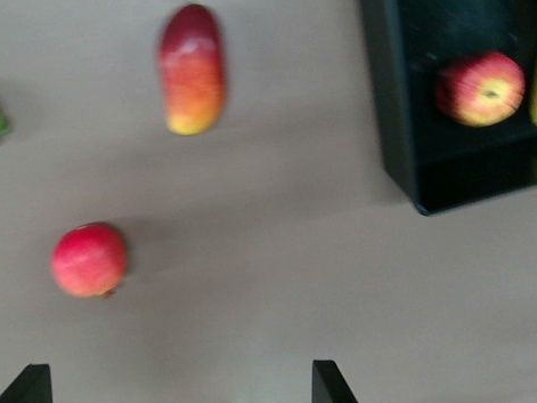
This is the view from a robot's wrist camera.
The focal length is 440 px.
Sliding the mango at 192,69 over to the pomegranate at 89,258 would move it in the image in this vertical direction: down.
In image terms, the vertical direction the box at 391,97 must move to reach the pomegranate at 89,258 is down.
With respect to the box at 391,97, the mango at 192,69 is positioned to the left in the frame.
